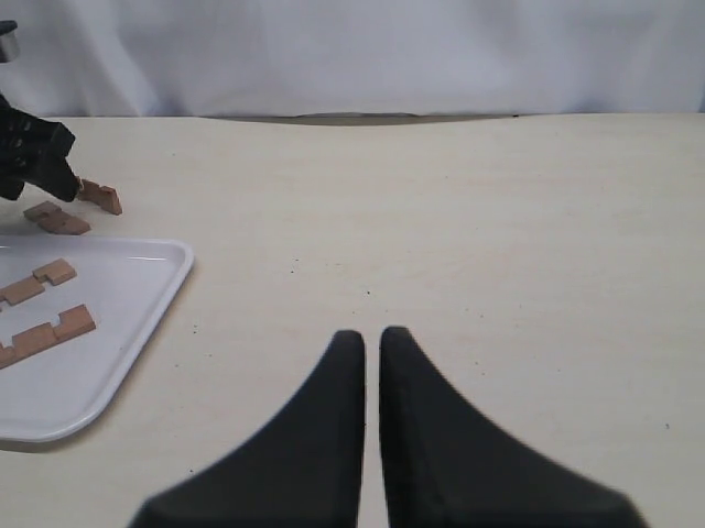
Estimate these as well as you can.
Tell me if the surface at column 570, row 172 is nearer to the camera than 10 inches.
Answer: Nope.
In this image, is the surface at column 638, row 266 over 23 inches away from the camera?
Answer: Nope.
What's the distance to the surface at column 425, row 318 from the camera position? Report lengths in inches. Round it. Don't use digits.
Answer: Fifteen inches.
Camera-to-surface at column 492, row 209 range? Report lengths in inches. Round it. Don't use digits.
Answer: Twenty inches.
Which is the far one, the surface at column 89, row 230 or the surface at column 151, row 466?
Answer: The surface at column 89, row 230.
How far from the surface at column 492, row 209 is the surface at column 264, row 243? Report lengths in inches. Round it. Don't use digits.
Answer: Eight inches.
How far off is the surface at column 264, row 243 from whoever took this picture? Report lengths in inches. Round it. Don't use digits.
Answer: Eighteen inches.
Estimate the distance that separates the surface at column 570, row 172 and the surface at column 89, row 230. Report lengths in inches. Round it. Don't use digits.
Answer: Eighteen inches.
